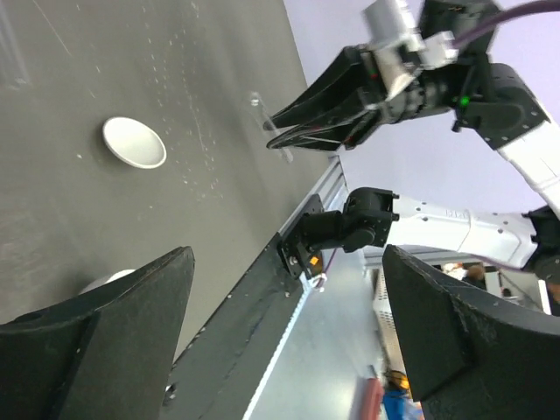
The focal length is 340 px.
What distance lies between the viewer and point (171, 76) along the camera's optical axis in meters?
0.350

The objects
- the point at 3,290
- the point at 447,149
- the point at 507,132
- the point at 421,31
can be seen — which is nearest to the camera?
the point at 3,290

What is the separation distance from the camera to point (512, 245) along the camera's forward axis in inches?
18.11

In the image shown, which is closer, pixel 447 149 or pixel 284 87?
pixel 284 87

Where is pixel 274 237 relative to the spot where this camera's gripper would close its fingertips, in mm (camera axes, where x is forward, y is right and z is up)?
(348, -16, -20)

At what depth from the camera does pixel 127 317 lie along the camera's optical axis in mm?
89

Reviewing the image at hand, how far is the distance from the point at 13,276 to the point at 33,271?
0.036 feet

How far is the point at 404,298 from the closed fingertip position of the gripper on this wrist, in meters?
0.052

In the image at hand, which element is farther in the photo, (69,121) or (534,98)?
(534,98)

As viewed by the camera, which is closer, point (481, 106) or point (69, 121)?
point (69, 121)

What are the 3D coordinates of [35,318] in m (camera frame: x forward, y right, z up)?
(0.073, -0.053, -0.023)

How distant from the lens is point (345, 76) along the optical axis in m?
0.324

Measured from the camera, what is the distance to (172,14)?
1.200ft

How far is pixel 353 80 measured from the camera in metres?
0.326

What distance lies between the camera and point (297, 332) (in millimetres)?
511

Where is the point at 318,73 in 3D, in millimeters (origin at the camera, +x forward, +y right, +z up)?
(759, 77, 304)

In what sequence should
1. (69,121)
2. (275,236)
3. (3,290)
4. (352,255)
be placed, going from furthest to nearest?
(352,255), (275,236), (69,121), (3,290)

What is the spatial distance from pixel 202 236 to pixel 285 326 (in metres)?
0.203

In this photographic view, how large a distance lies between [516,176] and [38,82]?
0.809 m

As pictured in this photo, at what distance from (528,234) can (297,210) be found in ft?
1.099

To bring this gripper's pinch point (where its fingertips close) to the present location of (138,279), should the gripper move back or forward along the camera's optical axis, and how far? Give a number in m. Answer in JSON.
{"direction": "back", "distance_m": 0.046}

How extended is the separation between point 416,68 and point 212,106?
235 mm

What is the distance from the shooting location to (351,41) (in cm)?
71.1

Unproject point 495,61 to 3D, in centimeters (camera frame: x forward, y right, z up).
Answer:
(62.5, 39.1, 27.5)

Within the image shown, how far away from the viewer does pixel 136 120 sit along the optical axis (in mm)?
303

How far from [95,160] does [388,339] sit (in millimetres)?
909

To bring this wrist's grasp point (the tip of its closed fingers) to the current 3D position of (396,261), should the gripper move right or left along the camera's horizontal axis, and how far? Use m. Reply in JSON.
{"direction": "right", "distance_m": 0.042}
